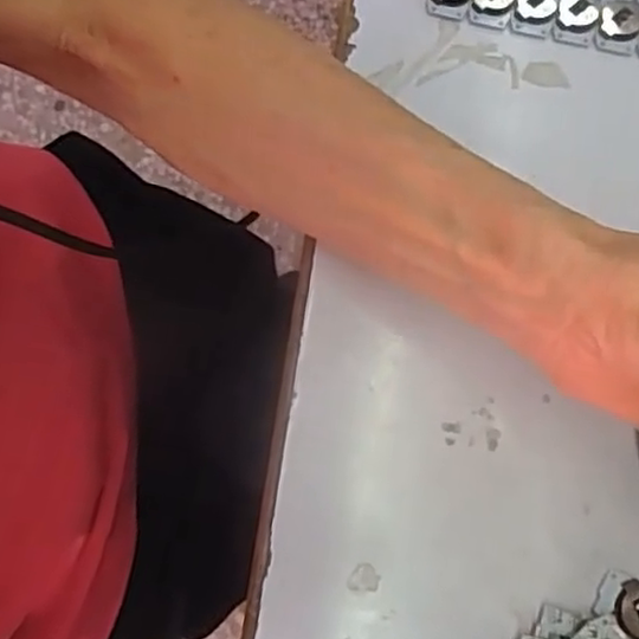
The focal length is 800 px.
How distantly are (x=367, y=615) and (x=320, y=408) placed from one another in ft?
0.240

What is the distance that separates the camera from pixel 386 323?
29.8 cm

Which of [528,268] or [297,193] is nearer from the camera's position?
[528,268]

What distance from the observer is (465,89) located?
0.330 m

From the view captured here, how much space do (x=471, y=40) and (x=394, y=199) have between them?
0.115 meters

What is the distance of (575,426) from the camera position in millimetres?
288

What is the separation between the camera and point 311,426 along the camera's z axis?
0.954 ft

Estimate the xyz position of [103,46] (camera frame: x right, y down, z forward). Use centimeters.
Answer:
(-7.9, -10.0, 29.4)

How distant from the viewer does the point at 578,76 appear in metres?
0.325

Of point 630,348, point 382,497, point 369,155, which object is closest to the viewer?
point 630,348

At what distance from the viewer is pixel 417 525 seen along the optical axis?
282 millimetres

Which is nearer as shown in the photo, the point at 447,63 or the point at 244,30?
the point at 244,30

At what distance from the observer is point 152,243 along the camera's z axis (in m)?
0.524

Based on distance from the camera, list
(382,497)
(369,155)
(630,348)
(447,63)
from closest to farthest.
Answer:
(630,348), (369,155), (382,497), (447,63)

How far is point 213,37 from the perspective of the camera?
0.922ft

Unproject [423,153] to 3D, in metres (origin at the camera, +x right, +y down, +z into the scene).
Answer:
(0.033, -0.053, 0.251)

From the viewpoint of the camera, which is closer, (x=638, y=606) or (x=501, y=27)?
(x=638, y=606)

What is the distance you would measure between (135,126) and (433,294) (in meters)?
0.142

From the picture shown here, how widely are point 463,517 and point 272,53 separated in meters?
0.176

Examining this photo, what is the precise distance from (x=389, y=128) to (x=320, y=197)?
1.34 inches

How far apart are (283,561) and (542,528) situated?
92 mm

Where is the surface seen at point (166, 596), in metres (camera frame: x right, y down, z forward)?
(-0.099, 0.179, 0.521)

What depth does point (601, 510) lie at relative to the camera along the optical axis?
0.917 ft
